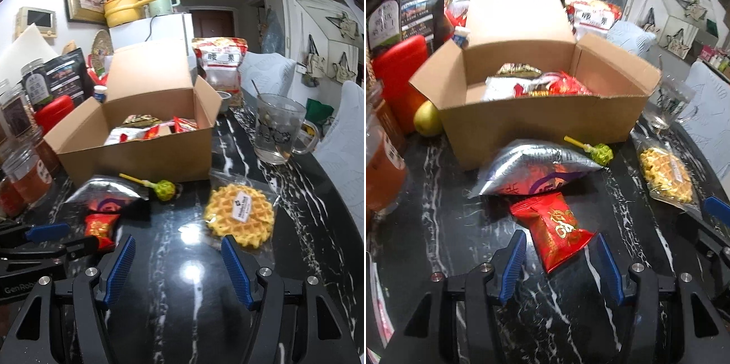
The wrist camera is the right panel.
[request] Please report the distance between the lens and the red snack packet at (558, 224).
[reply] 13.2 cm.
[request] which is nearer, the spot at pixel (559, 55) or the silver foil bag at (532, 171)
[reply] The silver foil bag at (532, 171).
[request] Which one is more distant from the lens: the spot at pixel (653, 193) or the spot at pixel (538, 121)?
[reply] The spot at pixel (653, 193).
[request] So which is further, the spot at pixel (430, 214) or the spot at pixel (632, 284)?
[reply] The spot at pixel (430, 214).
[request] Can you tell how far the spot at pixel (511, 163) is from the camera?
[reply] 13.9 cm.
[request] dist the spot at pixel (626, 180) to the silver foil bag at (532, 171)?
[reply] 12.4 cm.
